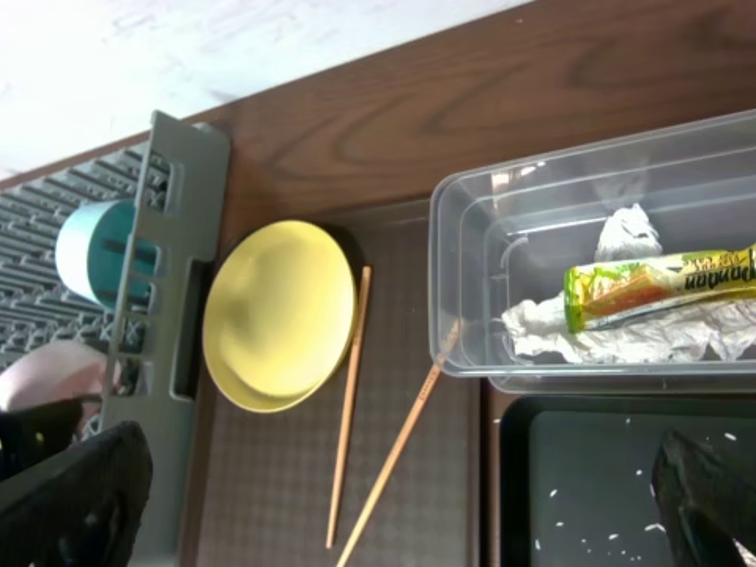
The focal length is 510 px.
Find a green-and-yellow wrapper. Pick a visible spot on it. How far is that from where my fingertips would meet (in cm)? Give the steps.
Where the fingertips would meet: at (394, 469), depth ≈ 9.5 cm
Green-and-yellow wrapper: at (676, 282), depth ≈ 32.1 cm
Ahead = object depth - fingertip depth = 32.1 - 9.5 = 22.6 cm
Right of the fingertips ≈ 17.7 cm
Down from the fingertips ≈ -3.4 cm
Total distance = √(ahead² + right² + down²) = √(22.6² + 17.7² + (-3.4)²) = 28.9 cm
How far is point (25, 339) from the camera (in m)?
0.70
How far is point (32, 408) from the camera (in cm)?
33.5
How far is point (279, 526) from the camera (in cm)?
44.7
